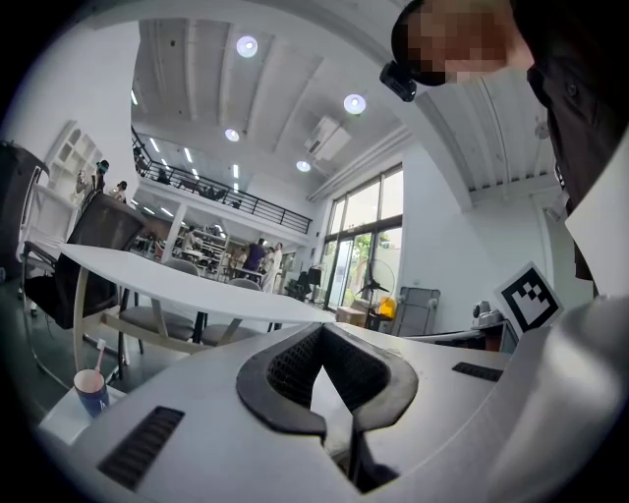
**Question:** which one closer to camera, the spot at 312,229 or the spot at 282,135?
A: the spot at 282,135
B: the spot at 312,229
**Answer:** A

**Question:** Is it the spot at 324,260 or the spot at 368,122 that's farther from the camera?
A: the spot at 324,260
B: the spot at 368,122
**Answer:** A

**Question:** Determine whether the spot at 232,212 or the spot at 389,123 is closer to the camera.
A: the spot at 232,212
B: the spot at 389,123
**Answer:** B

